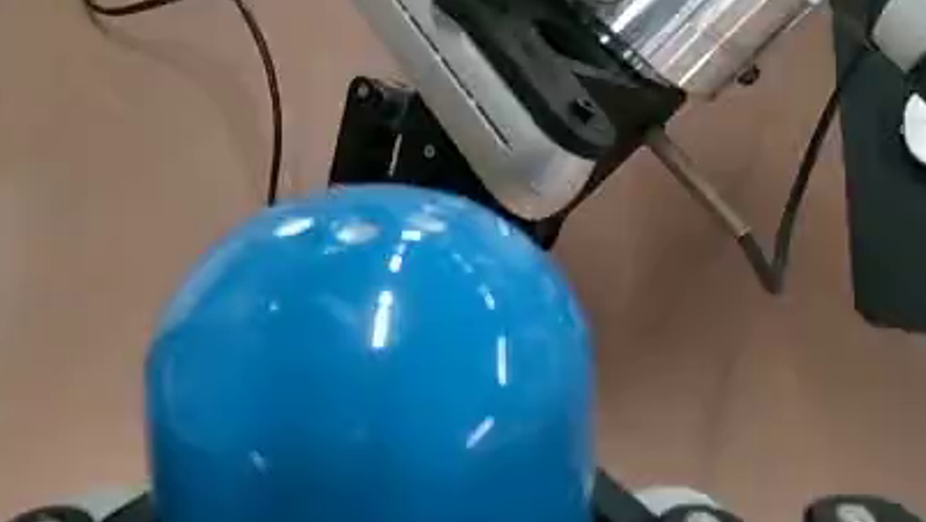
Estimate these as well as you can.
- Tell the distance of the fingers tips to the lampshade @ (368, 379). Give it in cm.
- The distance from the fingertips to the lampshade @ (368, 379) is 7.1 centimetres.
